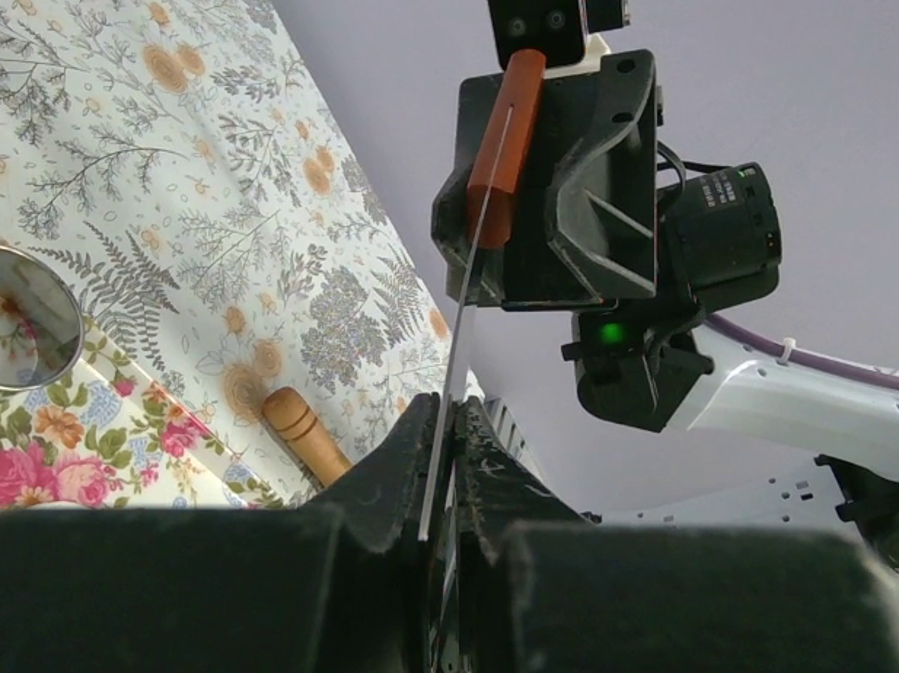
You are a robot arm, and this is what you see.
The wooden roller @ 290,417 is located 31.6 centimetres from the end effector's fingertips.
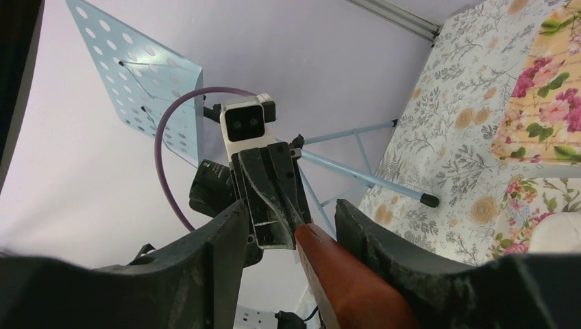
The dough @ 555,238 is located 28.0 centimetres from the end effector's fingertips.
